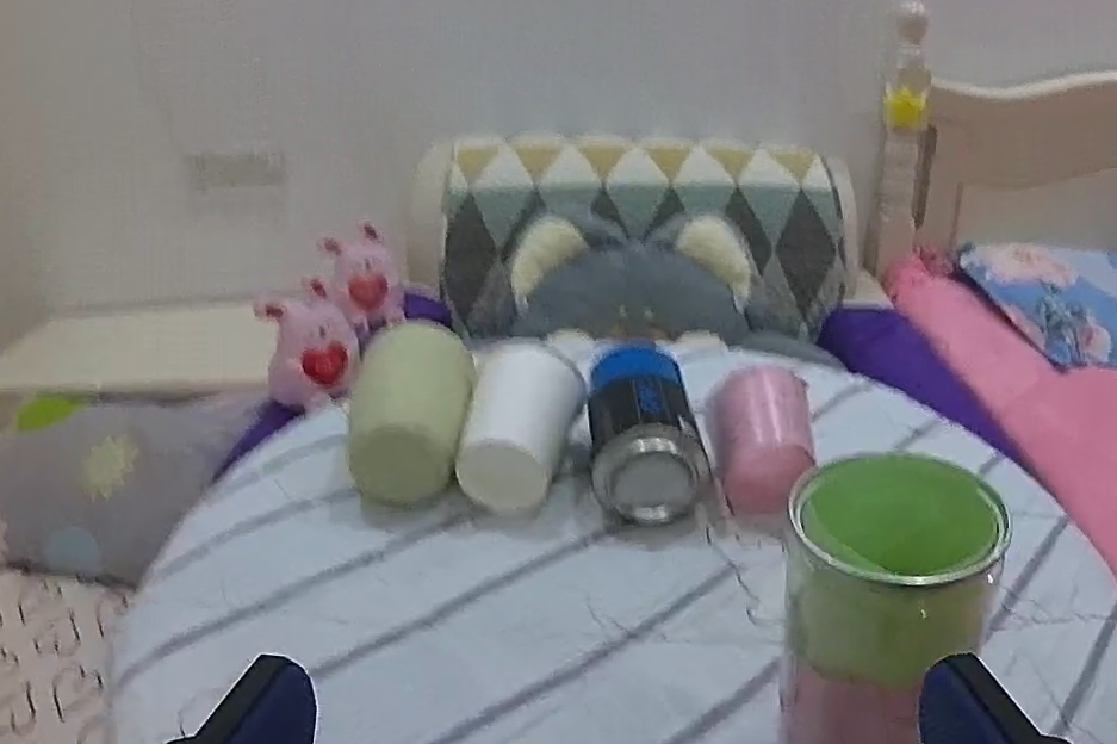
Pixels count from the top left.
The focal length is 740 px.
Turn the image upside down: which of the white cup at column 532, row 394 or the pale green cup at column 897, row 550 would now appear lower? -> the white cup
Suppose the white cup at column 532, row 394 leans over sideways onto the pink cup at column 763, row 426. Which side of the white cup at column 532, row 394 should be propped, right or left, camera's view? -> right
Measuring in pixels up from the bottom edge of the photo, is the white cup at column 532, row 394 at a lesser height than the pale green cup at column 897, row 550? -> no
